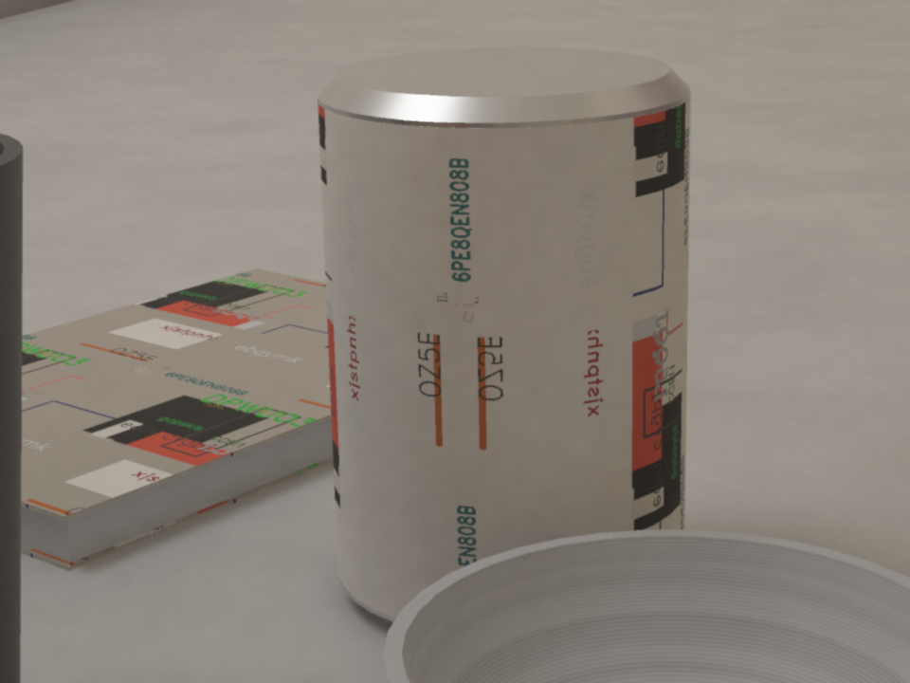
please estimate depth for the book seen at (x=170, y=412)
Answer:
Approx. 0.481 m.
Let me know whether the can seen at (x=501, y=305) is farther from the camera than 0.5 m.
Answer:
No.
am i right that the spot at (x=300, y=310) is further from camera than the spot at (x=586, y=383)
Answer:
Yes.
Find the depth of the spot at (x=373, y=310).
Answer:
Approx. 0.362 m.
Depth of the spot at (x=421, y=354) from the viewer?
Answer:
Approx. 0.358 m.
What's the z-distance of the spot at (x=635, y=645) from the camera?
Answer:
Approx. 0.344 m.
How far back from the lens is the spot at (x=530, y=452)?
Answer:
Approx. 0.359 m.
